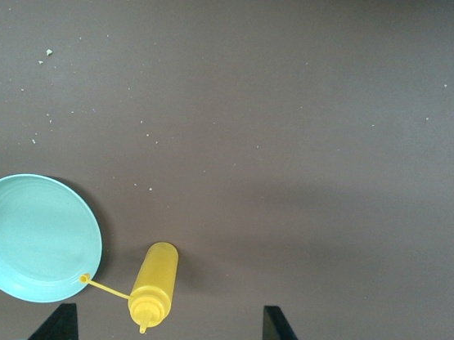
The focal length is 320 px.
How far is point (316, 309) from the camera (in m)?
0.496
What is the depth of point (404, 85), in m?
0.419
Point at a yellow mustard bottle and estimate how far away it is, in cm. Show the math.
Location: (153, 289)
Endpoints: (136, 281), (172, 294)
Size in pixels = √((172 − 136)² + (294 − 281)²) = 38 px
Actual size ≈ 4.4 cm
Distance = focal length × actual size ÷ size in pixels = 320 × 4.4 ÷ 38 = 37.1 cm
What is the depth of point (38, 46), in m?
0.420
